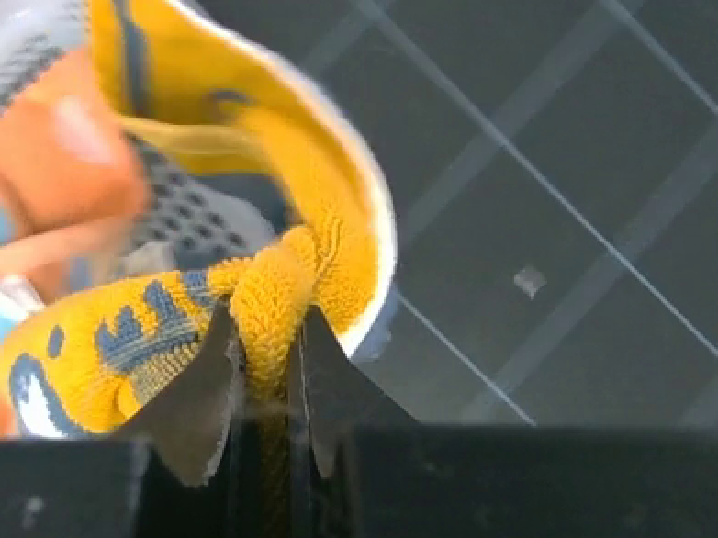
closer: the spot at pixel (50, 201) or the spot at pixel (603, 120): spot at pixel (50, 201)
closer one (the spot at pixel (325, 325), the spot at pixel (687, 11)): spot at pixel (325, 325)
3D distance between the spot at pixel (603, 120) and the spot at pixel (50, 201) (cm): 32.3
